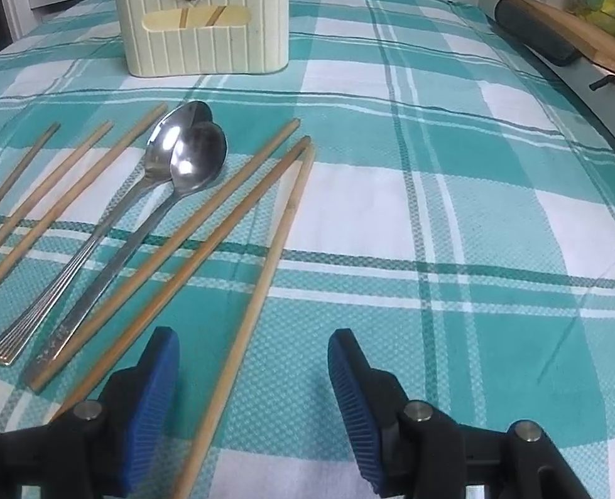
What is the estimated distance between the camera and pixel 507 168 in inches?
9.80

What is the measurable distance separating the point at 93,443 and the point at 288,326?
104 mm

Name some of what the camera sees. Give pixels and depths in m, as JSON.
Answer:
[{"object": "bench", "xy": [477, 240], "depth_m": 0.200}]

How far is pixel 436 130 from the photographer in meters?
0.273

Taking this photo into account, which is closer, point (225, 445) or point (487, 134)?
point (225, 445)

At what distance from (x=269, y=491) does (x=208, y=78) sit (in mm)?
317

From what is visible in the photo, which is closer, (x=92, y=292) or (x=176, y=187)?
(x=92, y=292)

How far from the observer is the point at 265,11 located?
275mm

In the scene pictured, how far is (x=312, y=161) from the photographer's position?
23.5cm

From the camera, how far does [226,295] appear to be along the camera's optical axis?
6.53 inches

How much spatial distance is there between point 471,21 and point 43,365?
740 millimetres

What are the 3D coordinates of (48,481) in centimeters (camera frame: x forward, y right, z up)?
(4.6, -4.2, -4.1)

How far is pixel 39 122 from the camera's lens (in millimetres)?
260

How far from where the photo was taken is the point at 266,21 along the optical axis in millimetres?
283

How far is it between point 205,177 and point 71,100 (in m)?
0.197

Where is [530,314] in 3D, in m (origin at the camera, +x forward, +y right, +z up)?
(0.169, 0.113, -0.033)

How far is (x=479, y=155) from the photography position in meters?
0.255

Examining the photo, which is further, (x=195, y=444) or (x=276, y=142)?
(x=276, y=142)
